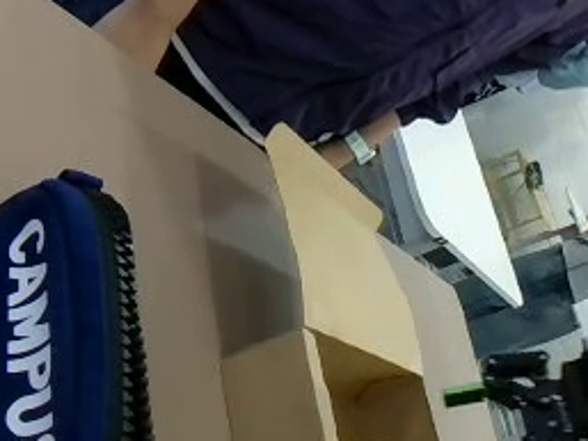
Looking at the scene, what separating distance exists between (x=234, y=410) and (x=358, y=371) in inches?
6.56

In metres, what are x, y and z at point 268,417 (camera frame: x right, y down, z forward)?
(-0.021, 0.154, 0.639)

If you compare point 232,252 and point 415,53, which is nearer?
point 232,252

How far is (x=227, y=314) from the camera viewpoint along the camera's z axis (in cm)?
72.2

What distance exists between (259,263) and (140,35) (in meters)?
0.263

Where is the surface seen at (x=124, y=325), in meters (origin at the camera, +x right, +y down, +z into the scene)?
(-0.091, 0.055, 0.436)

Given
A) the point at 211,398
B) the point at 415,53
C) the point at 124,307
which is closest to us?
the point at 124,307

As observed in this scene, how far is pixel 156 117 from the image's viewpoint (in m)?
0.752

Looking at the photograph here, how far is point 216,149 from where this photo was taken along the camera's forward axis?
823 mm

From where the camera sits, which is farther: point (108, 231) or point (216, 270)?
point (216, 270)

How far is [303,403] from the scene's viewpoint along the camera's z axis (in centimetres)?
62.5

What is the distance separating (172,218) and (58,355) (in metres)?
0.292

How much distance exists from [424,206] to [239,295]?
2.477 ft

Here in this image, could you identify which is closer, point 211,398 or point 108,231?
point 108,231

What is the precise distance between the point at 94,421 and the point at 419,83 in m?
0.659

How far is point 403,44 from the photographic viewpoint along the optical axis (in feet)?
2.844

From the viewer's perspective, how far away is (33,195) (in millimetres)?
479

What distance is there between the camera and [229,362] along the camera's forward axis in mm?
677

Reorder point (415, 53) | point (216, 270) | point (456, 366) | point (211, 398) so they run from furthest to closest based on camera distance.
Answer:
point (456, 366)
point (415, 53)
point (216, 270)
point (211, 398)

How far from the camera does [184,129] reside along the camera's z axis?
0.784 metres

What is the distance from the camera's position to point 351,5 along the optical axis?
0.814m

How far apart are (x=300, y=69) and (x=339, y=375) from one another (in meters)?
0.338

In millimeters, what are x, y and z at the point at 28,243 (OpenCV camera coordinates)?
(-155, 10, 470)
